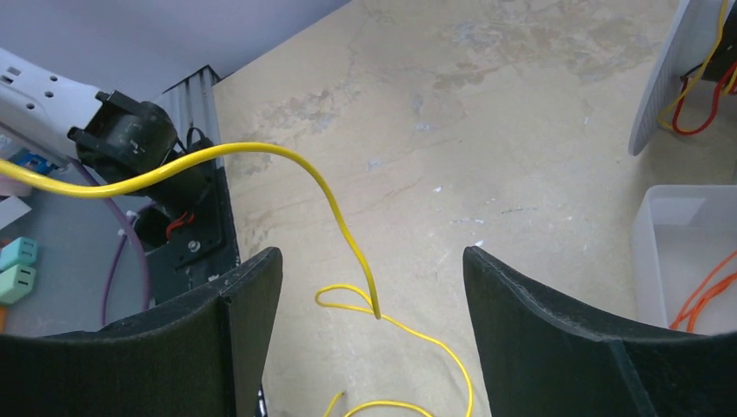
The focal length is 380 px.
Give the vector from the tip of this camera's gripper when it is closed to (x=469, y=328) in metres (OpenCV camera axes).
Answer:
(0.076, 0.075, 0.148)

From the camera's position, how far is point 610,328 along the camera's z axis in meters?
0.07

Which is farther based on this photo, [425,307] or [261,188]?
[261,188]

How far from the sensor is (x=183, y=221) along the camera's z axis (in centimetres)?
46.4

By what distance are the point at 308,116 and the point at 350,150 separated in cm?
10.0

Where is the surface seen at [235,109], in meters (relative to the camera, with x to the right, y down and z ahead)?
(-0.212, -0.161, 0.571)

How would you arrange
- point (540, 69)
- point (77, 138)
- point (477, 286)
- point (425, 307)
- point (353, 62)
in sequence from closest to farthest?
point (477, 286)
point (425, 307)
point (77, 138)
point (540, 69)
point (353, 62)

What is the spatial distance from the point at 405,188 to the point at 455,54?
194 millimetres

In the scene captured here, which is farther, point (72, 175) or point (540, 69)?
point (72, 175)

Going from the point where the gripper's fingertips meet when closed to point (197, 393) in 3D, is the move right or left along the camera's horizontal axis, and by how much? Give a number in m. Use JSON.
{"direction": "left", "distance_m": 0.036}

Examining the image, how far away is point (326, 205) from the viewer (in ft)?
1.35

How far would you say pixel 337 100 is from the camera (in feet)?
1.62

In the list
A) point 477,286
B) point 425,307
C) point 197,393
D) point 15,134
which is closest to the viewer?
point 197,393

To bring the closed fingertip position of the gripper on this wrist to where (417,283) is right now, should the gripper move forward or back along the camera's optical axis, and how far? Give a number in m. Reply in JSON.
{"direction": "forward", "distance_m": 0.183}

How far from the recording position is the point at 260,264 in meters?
0.12

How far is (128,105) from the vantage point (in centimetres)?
37.6

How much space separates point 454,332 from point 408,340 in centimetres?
3.9

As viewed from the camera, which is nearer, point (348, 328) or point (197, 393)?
point (197, 393)

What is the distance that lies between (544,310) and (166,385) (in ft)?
0.25

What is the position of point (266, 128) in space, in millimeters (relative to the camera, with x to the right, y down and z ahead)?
(-151, -120, 520)

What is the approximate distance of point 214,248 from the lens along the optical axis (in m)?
0.43

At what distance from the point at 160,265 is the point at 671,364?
501mm

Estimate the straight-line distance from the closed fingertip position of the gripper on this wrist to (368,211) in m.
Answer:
0.24

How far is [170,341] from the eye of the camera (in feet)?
0.23

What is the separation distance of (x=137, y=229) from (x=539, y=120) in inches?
19.58

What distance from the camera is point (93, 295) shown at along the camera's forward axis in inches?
18.29

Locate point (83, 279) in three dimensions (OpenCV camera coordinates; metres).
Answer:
(-0.380, 0.084, 0.486)
